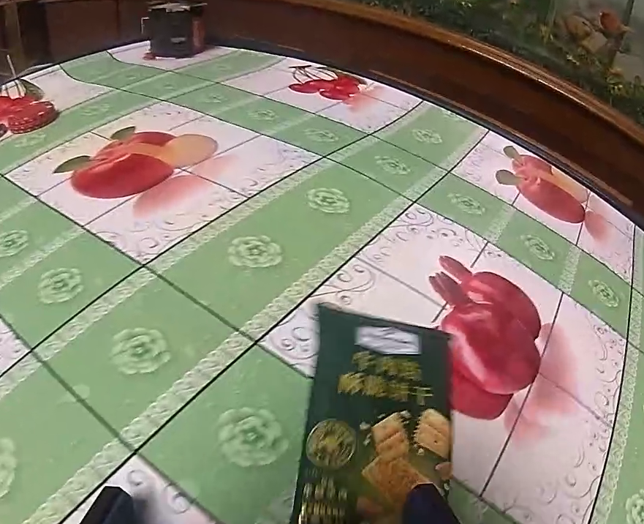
- closer to camera: point (x=504, y=295) or point (x=373, y=197)?
- point (x=504, y=295)
- Tell me: point (x=517, y=266) or point (x=628, y=378), which is nearer the camera?
- The closer one is point (x=628, y=378).
- Which of point (x=241, y=418) and point (x=497, y=385) is at the front, depth-wise?
- Point (x=241, y=418) is closer to the camera.
- Estimate how far from the lens point (x=271, y=28) is. Report lengths in mm. No need to be exact.
- It's 1084mm away.
- What's the distance between point (x=497, y=385) and point (x=271, y=28)? Report lengths in mm. No need to be exact.
- Best guess: 1157mm.
